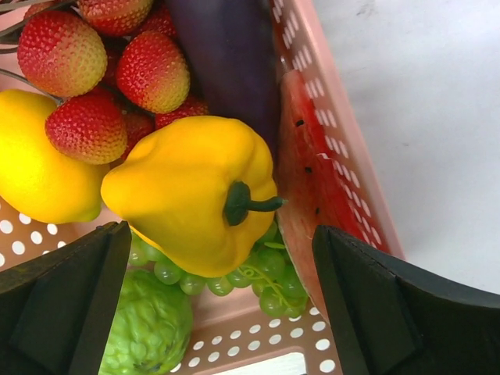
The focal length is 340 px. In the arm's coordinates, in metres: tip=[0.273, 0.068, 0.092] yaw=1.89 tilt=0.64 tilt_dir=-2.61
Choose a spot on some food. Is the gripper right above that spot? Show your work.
Food: at (48, 185)
Spot straight below the gripper: (220, 228)
Error right in the image ≈ -0.103 m
Error up in the image ≈ 0.008 m
Image right, in the arm's axes = (cos(yaw), sin(yaw)) = (cos(1.89), sin(1.89)) = (-0.314, 0.949)
Image up, in the arm's axes = (-sin(yaw), cos(yaw)) = (-0.949, -0.314)
Move = error right × image right + error up × image up = -0.103 × (-0.314, 0.949) + 0.008 × (-0.949, -0.314) = (0.025, -0.100) m
Goal = tip + move = (0.273, 0.068) + (0.025, -0.100) = (0.298, -0.032) m
Distance to move = √(0.025² + (-0.100)²) = 0.103 m
Lined up (within 0.02 m)? 0.103 ≥ 0.02, so no
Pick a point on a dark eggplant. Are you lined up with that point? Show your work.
Dark eggplant: at (223, 27)
Spot straight below the gripper: (220, 228)
Error right in the image ≈ -0.003 m
Error up in the image ≈ 0.086 m
Image right, in the arm's axes = (cos(yaw), sin(yaw)) = (cos(1.89), sin(1.89)) = (-0.314, 0.949)
Image up, in the arm's axes = (-sin(yaw), cos(yaw)) = (-0.949, -0.314)
Move = error right × image right + error up × image up = -0.003 × (-0.314, 0.949) + 0.086 × (-0.949, -0.314) = (-0.081, -0.030) m
Goal = tip + move = (0.273, 0.068) + (-0.081, -0.030) = (0.192, 0.038) m
Distance to move = √((-0.081)² + (-0.030)²) = 0.086 m
Lined up (within 0.02 m)? 0.086 ≥ 0.02, so no
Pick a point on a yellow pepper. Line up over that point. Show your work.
Yellow pepper: at (189, 189)
Spot straight below the gripper: (220, 228)
Error right in the image ≈ -0.012 m
Error up in the image ≈ 0.019 m
Image right, in the arm's axes = (cos(yaw), sin(yaw)) = (cos(1.89), sin(1.89)) = (-0.314, 0.949)
Image up, in the arm's axes = (-sin(yaw), cos(yaw)) = (-0.949, -0.314)
Move = error right × image right + error up × image up = -0.012 × (-0.314, 0.949) + 0.019 × (-0.949, -0.314) = (-0.014, -0.017) m
Goal = tip + move = (0.273, 0.068) + (-0.014, -0.017) = (0.259, 0.051) m
Distance to move = √((-0.014)² + (-0.017)²) = 0.022 m
Already lined up (within 0.02 m)? 0.022 ≥ 0.02, so no
